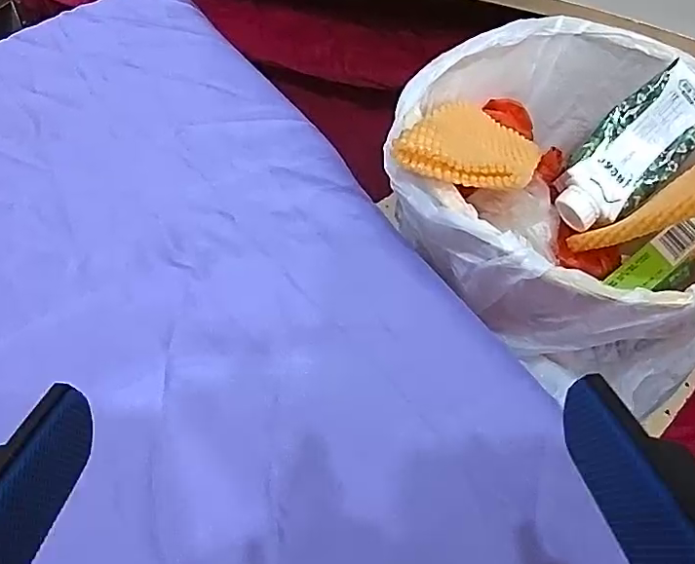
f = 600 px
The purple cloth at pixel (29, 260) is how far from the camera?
310 mm

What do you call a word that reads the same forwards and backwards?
A palindrome

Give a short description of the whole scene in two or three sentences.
A light purple cloth covers most of the view, with a dark blue gripper finger at each lower corner. To the right is a bin with a white plastic liner, holding textured orange pieces, a tube with a white cap and other rubbish. Dark red fabric can be seen behind them.

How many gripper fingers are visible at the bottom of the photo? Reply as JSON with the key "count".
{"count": 2}

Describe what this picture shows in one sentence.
A gripper's two dark blue fingers are held over a smooth purple cloth, beside a bin lined with a white plastic bag and filled with rubbish.

